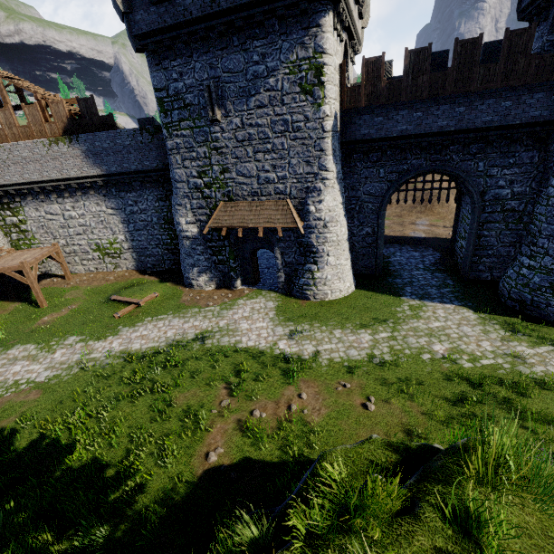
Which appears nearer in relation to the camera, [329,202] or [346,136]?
[329,202]

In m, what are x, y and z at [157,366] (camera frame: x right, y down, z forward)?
(-5.30, 3.93, 12.81)

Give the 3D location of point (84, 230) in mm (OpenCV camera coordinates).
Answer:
(-14893, -3621, 22281)

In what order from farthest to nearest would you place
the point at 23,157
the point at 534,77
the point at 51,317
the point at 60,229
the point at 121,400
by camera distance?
1. the point at 60,229
2. the point at 23,157
3. the point at 51,317
4. the point at 534,77
5. the point at 121,400

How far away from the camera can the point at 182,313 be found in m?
17.3

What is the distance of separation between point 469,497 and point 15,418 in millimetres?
14748

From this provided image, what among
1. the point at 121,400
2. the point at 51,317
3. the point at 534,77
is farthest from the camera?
the point at 51,317

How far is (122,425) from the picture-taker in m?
10.4

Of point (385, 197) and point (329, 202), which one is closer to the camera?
point (329, 202)

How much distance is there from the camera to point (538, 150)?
14.3 meters

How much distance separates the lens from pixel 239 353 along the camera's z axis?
13451 millimetres

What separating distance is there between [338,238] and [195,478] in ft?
40.7

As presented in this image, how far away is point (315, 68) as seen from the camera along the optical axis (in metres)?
13.0

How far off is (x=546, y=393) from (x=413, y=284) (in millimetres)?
8631

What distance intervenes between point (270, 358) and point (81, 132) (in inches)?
780

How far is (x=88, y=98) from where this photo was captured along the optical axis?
1854 cm

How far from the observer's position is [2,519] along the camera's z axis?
7.43 m

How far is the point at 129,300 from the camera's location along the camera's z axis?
18414mm

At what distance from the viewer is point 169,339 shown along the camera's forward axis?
15031 millimetres

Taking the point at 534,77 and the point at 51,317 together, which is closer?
the point at 534,77

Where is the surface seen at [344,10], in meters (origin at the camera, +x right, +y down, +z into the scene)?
(3.10, -12.27, 13.19)

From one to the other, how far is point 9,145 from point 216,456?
24245 millimetres

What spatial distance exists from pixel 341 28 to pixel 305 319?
583 inches
